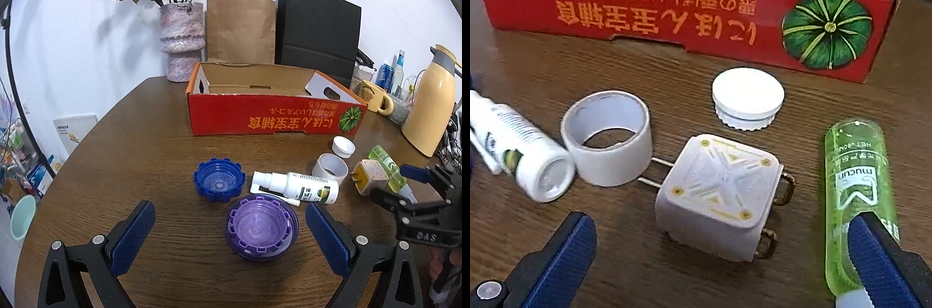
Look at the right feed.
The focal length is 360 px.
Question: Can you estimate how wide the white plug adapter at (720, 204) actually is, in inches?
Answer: 1.7 inches

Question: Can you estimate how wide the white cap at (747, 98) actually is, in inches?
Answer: 1.6 inches

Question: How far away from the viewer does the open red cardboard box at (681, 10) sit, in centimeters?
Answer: 23.1 centimeters

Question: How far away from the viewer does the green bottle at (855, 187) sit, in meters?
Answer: 0.142 meters

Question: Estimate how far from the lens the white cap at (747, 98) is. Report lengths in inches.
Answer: 7.9 inches

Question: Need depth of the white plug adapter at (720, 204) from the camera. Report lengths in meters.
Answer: 0.131 meters

